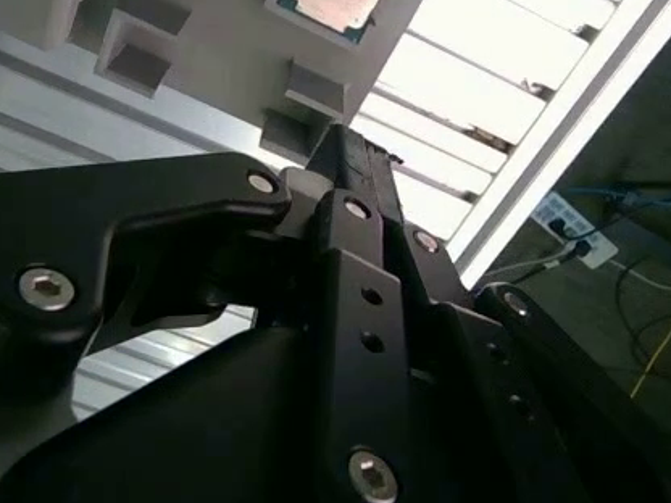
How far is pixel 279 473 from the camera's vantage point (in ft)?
0.230

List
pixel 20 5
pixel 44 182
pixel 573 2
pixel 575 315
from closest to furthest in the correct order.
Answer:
pixel 44 182 < pixel 20 5 < pixel 573 2 < pixel 575 315

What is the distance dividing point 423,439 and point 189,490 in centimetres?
3.2

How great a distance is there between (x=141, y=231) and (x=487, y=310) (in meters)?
0.065

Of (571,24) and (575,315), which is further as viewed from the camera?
(575,315)

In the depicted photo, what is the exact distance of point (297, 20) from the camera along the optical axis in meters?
0.324

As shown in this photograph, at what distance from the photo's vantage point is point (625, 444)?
98 mm

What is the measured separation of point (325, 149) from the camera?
15.8 centimetres

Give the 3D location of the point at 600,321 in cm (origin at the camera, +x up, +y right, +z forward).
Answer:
(-16.7, 64.1, 158.9)

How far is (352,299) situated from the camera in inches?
3.56

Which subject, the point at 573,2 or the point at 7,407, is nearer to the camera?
the point at 7,407

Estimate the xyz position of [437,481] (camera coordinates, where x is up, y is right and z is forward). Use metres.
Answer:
(-0.027, 0.012, 0.078)

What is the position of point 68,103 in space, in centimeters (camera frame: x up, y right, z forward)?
(8.9, -16.1, 37.1)

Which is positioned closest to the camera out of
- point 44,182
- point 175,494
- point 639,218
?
point 175,494

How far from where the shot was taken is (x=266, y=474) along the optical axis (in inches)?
2.72

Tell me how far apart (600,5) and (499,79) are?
0.065 metres

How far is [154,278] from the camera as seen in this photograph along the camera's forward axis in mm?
100

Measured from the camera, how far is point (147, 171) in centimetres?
9.8

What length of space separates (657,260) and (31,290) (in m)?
1.579

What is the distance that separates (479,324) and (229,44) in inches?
11.19

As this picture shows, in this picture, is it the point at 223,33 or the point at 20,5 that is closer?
the point at 20,5

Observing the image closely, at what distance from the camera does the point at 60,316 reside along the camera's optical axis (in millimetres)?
68

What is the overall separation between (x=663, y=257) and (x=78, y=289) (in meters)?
1.552
